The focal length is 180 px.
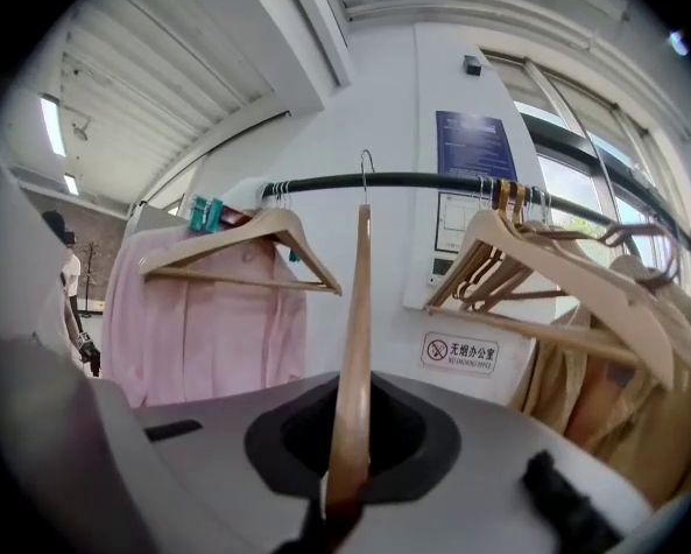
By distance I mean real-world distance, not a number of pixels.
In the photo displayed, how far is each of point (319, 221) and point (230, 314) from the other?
49.3 cm

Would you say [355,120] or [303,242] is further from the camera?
[355,120]

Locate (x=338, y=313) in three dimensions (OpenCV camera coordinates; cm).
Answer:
(-2.5, 12.5, 60.2)

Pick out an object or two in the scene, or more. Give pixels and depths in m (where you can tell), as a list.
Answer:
- rail (448, 183): 0.236 m
- hanger (355, 337)

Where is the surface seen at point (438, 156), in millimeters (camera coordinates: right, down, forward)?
(340, -451, 535)

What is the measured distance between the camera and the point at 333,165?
71.5cm

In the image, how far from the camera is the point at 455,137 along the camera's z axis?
1.717 feet

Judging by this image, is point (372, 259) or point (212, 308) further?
point (372, 259)

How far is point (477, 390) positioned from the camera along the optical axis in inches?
16.04

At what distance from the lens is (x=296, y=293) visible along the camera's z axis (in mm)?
469

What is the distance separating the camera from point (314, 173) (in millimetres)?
746

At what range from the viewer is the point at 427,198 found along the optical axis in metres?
0.528

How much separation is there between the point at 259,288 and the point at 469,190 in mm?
443

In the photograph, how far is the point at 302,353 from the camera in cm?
47.3

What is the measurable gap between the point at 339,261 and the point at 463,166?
57.2 cm

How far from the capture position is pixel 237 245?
1.128ft

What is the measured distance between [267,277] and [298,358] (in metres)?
0.243
